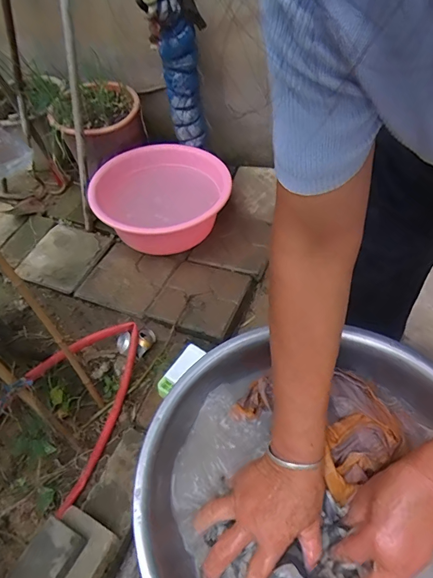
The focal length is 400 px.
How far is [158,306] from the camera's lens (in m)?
1.186

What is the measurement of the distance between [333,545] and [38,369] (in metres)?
0.829

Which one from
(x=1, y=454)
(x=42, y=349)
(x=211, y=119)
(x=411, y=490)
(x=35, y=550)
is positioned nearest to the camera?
(x=411, y=490)

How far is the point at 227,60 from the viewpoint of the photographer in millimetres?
1285

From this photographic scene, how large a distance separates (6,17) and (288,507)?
1.559 metres

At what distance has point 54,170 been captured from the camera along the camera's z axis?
155.1 centimetres

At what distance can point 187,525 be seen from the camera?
0.431m

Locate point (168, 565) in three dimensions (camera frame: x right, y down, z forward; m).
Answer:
(-0.049, 0.285, 0.418)

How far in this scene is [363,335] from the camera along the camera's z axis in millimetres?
487

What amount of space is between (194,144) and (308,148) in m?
1.225

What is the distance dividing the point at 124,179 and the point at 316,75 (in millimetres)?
1187

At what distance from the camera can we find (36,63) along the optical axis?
4.803 ft

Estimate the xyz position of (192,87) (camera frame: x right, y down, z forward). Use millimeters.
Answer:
(-76, -649, 1303)

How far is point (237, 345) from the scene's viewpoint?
0.500 m

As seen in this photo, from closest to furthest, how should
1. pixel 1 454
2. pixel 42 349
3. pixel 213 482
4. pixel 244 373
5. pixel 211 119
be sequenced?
pixel 213 482 < pixel 244 373 < pixel 1 454 < pixel 42 349 < pixel 211 119

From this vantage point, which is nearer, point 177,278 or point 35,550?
point 35,550

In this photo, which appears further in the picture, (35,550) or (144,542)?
(35,550)

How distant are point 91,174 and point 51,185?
28.9cm

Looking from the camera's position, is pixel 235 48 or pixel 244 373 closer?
pixel 244 373

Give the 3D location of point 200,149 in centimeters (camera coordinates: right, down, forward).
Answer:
(-5.7, -50.1, 145.2)

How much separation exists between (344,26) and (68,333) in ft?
3.547

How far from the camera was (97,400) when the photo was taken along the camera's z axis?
38.45 inches

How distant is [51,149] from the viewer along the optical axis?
1.376 metres
